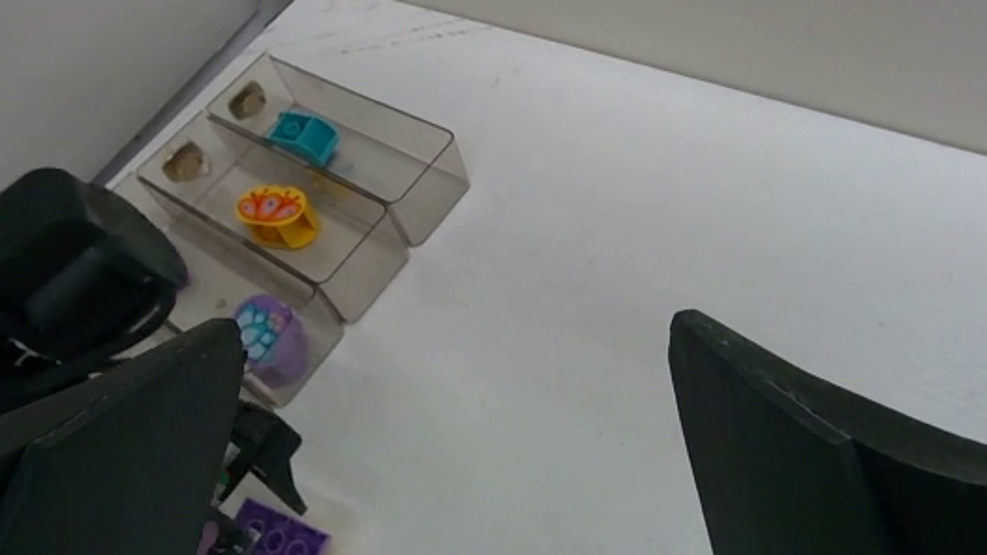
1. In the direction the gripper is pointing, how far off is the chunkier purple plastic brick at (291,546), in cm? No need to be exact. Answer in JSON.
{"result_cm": 6}
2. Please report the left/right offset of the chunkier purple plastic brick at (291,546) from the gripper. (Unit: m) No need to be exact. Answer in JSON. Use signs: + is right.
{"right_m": -0.10}
